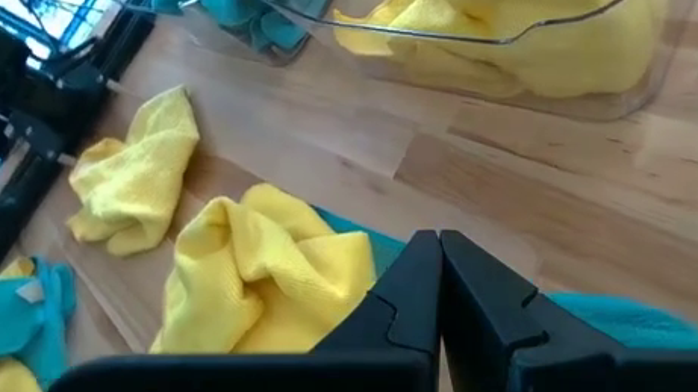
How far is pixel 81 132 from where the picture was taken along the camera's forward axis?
649mm

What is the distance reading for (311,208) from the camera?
0.35m

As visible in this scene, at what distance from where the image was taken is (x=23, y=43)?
0.58m

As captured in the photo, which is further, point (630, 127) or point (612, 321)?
point (630, 127)

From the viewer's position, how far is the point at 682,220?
228mm

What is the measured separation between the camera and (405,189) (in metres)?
0.33

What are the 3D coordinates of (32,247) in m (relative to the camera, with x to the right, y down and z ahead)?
(-0.370, 0.059, 0.618)

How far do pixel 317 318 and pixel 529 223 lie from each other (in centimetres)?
13.1

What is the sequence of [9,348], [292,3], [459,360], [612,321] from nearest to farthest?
1. [459,360]
2. [612,321]
3. [292,3]
4. [9,348]

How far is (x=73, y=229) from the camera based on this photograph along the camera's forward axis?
555mm

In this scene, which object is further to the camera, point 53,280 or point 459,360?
point 53,280

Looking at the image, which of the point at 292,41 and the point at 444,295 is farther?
the point at 292,41

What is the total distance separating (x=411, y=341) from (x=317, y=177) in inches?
12.91

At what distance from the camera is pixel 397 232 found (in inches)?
12.79

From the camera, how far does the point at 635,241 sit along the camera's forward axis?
0.24m

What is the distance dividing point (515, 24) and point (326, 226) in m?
0.18

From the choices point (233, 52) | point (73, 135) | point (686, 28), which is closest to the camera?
point (686, 28)

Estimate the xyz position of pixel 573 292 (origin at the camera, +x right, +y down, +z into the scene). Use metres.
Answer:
(0.116, 0.050, 0.247)

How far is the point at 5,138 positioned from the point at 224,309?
0.84 meters

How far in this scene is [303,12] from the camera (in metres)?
0.43

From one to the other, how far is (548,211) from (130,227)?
38.3 centimetres

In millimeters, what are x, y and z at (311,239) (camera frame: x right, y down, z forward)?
(-23, 27, 313)

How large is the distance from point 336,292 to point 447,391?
0.08 m
